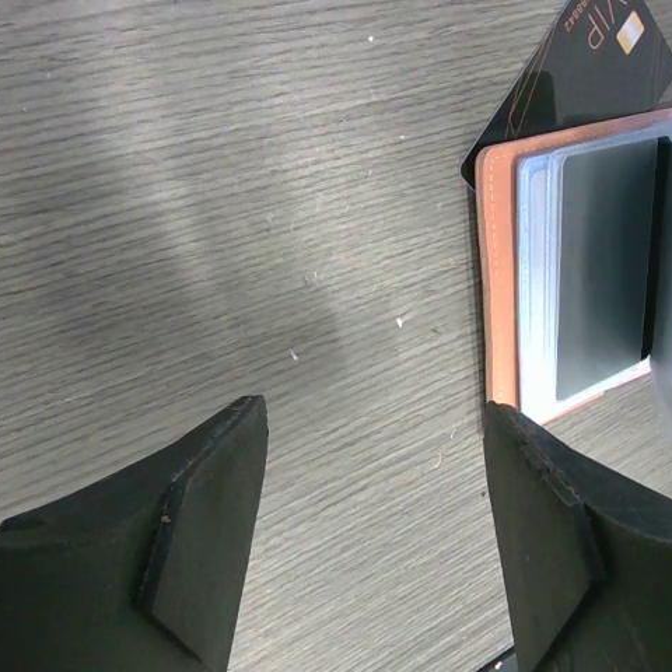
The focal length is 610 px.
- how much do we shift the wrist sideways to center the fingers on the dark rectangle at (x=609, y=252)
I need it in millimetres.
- Right by 83 millimetres.
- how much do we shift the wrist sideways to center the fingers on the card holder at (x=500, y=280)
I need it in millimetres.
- Right by 40 millimetres.
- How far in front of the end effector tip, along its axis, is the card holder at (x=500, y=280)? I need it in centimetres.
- 5.5 centimetres.
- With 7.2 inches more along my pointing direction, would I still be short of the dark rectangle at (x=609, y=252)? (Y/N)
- N.
